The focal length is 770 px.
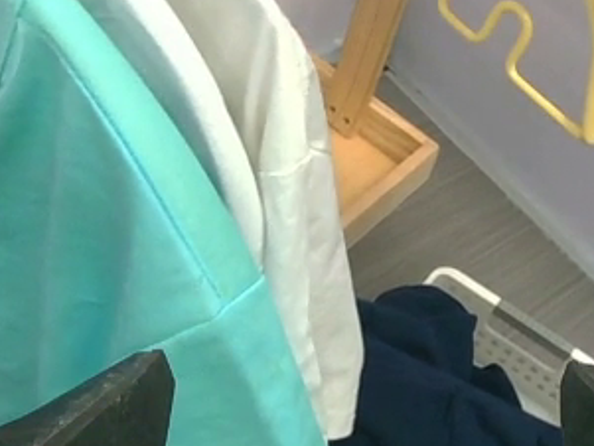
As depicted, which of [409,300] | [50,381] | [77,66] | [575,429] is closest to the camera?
[575,429]

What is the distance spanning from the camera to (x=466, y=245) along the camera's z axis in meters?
0.836

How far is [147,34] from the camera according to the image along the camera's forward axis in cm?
28.6

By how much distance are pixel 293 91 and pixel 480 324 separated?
47.1 centimetres

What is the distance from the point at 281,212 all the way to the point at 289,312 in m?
0.053

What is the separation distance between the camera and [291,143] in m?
0.304

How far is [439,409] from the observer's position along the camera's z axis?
0.491 meters

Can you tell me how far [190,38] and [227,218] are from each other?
0.219ft

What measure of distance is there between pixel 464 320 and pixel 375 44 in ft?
1.049

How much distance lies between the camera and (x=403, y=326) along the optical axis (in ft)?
1.843

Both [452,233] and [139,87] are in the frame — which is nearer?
[139,87]

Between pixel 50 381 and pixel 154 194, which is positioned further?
pixel 50 381

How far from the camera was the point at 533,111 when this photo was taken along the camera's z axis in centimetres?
89.6

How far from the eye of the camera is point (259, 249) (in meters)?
0.321

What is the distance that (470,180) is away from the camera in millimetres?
898

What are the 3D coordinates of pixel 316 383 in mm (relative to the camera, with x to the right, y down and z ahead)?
(10, 83, 394)

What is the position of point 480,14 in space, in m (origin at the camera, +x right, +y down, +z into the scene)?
(0.216, -0.243, 0.907)

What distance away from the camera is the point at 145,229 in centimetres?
27.5

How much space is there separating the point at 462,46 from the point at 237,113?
2.321ft

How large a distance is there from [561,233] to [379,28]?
13.76 inches

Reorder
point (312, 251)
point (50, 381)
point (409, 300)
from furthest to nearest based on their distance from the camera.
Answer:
point (409, 300)
point (50, 381)
point (312, 251)

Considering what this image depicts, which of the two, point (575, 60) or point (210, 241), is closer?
point (210, 241)

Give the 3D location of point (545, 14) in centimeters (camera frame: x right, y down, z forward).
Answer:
(27.0, -22.6, 83.3)
